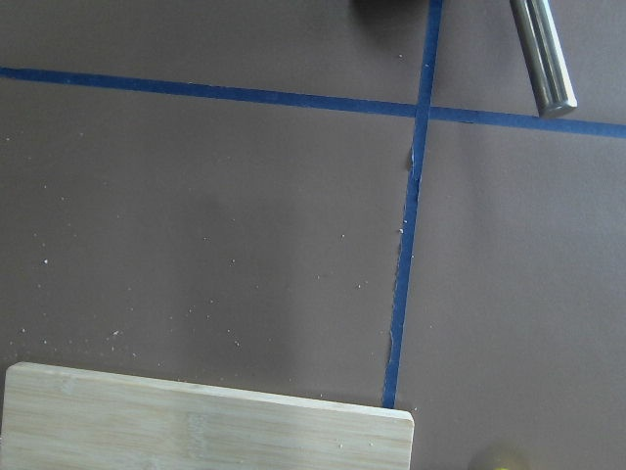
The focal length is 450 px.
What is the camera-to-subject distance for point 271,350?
1.230ft

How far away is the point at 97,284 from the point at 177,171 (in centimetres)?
11.7

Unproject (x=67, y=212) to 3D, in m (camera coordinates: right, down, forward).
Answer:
(-0.206, -0.017, 0.378)

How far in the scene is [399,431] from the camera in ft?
1.184

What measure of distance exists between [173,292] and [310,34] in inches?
9.36

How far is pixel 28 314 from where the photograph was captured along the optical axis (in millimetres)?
383

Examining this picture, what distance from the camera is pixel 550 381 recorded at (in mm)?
366

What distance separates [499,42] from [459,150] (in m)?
0.089

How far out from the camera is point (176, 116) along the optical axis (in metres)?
0.370

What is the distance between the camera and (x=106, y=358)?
1.251 feet

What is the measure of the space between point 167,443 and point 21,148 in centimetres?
27.2

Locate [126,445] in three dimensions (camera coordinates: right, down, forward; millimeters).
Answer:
(-153, 173, 369)

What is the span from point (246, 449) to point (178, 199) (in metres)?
0.211

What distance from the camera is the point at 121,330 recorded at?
0.380m

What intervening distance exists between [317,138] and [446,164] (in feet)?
0.346

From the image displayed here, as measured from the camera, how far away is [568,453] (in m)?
0.367

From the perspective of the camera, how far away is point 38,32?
1.221ft

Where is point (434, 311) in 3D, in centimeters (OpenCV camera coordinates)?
(9.8, 6.4, 36.7)
